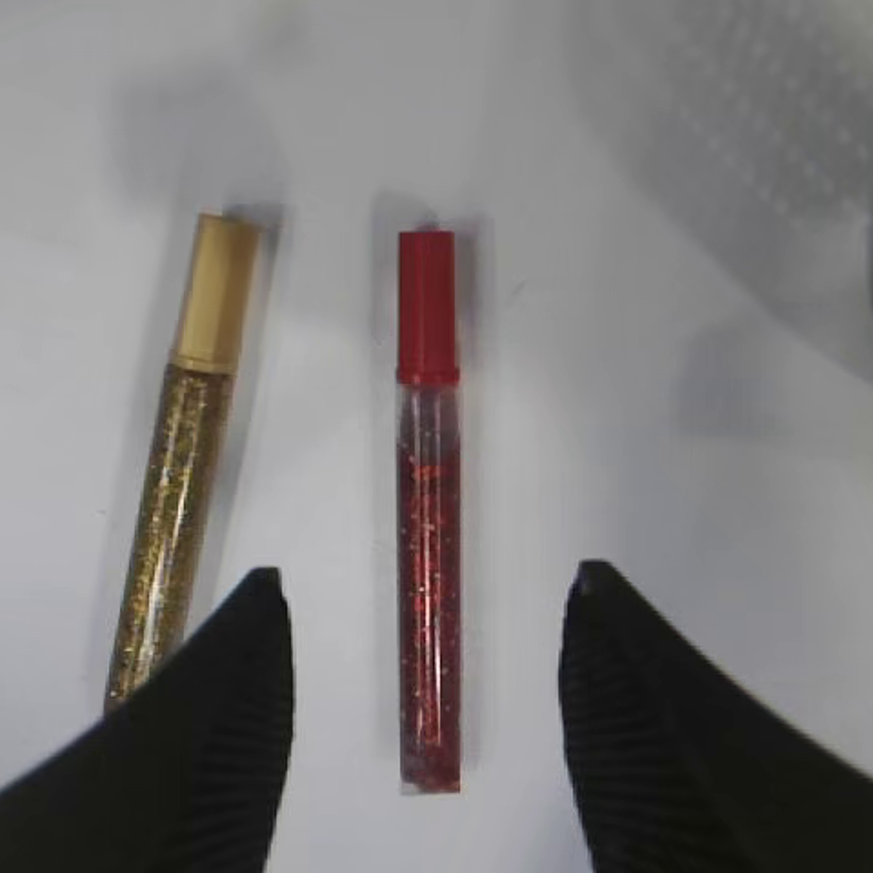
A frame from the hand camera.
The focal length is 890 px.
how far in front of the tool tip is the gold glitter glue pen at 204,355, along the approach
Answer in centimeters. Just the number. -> 7.6
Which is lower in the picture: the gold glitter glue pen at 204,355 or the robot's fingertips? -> the robot's fingertips
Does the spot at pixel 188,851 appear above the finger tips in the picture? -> no
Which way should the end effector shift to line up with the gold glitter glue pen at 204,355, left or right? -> left
